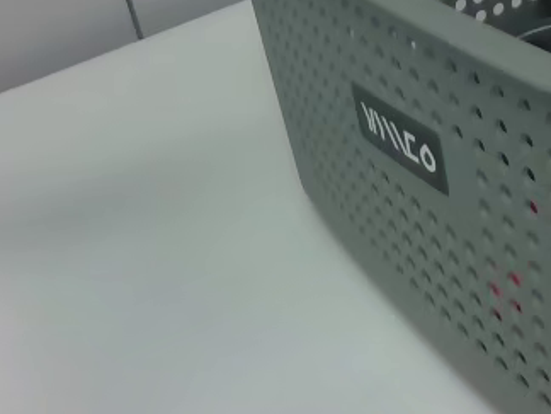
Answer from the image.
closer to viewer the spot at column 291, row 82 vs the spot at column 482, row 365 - The spot at column 482, row 365
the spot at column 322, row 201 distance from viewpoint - 446 mm
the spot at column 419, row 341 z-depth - 394 mm
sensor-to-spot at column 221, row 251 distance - 471 mm
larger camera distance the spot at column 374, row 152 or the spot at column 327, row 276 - The spot at column 327, row 276
